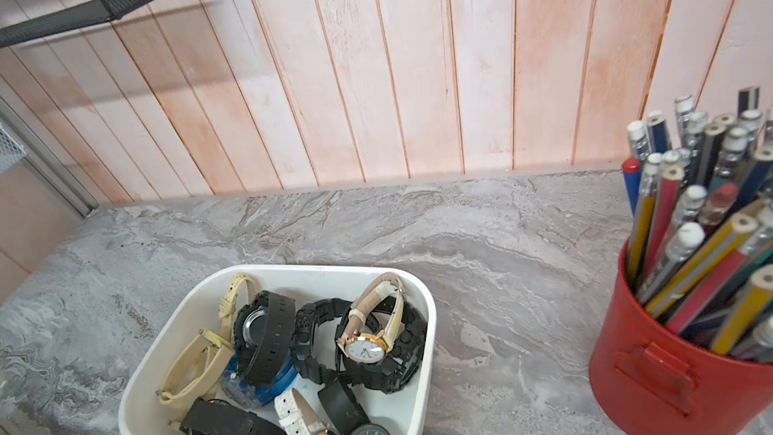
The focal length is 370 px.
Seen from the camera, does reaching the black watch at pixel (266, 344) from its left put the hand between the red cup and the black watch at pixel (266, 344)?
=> No
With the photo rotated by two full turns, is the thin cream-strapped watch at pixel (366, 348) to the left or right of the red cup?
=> Left
